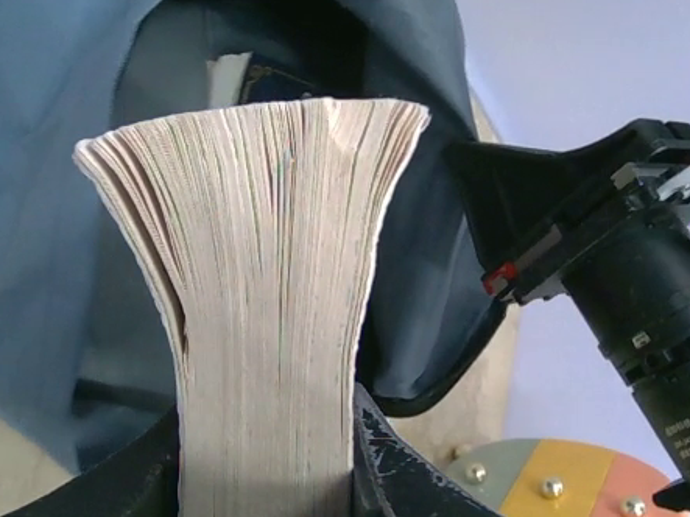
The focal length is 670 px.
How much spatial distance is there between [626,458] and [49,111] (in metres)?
0.658

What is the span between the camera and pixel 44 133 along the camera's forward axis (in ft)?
0.914

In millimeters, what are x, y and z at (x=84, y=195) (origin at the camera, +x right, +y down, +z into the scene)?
(-110, -27, 279)

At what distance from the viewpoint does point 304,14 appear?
43.3cm

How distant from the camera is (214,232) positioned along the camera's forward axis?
89mm

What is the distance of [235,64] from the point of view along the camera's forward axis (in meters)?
0.408

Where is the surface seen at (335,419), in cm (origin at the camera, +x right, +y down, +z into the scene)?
(-0.1, 2.2, 9.2)

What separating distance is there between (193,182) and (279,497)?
0.044 metres

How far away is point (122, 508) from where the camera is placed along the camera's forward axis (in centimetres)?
7.6

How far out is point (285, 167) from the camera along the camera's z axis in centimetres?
8.9

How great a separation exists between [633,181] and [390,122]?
0.197 metres

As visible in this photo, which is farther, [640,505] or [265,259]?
[640,505]

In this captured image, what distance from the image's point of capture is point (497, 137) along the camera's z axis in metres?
0.938

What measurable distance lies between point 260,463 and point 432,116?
0.989 ft

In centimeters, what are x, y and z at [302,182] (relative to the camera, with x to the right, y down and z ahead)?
(-0.6, -1.0, 8.9)

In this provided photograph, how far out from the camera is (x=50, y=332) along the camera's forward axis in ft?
0.904

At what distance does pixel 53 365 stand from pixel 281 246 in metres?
0.223

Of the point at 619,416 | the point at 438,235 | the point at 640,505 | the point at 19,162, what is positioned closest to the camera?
the point at 19,162

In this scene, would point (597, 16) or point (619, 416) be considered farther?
point (619, 416)

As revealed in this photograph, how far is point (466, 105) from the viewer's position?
36.5cm

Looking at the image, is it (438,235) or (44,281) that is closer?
(44,281)

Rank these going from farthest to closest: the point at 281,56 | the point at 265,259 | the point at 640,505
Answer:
the point at 640,505 > the point at 281,56 > the point at 265,259

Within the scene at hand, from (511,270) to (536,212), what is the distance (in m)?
0.031
